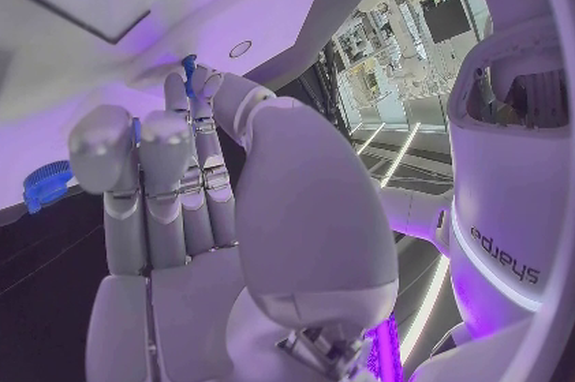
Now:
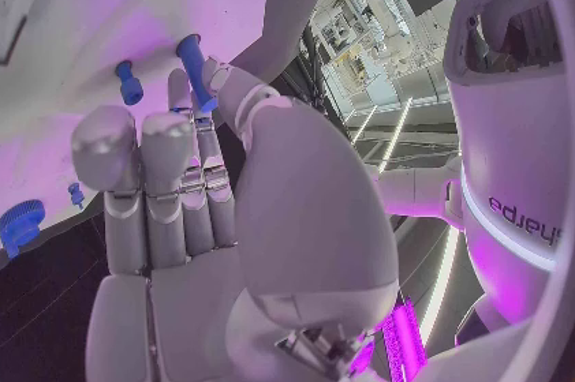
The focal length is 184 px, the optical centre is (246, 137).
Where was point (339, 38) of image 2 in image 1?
[355, 49]
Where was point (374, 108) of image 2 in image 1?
[382, 125]
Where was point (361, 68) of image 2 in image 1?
[374, 83]
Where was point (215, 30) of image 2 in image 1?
[260, 38]
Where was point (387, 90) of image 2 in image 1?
[396, 110]
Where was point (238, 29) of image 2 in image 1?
[277, 38]
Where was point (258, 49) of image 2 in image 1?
[286, 57]
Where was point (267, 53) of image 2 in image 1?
[292, 59]
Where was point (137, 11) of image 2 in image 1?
[211, 17]
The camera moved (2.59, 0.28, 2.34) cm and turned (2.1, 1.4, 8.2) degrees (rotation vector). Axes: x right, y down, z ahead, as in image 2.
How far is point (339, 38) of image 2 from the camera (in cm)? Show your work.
Match in image 1: (355, 49)
Lens distortion: too large to triangulate
Depth by eye: about 325.5 cm
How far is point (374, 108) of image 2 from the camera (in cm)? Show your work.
Match in image 1: (382, 125)
Lens distortion: too large to triangulate
Depth by eye: about 377.3 cm
